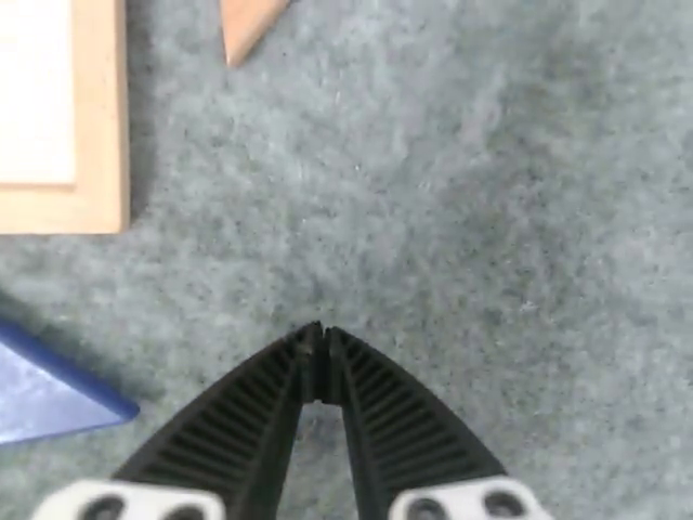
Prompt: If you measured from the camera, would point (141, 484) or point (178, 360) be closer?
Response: Point (141, 484)

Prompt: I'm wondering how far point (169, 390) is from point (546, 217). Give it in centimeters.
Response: 11.8 centimeters

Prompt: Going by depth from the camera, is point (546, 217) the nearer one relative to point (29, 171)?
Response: No

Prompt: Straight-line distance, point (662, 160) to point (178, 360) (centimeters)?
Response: 15.5 centimeters

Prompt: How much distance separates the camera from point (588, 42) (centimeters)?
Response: 14.6 centimeters

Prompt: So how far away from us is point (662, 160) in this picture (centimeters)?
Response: 15.2 centimeters

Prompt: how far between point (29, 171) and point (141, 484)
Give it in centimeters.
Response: 8.3 centimeters

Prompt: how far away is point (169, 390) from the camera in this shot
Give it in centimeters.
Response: 13.1 centimeters

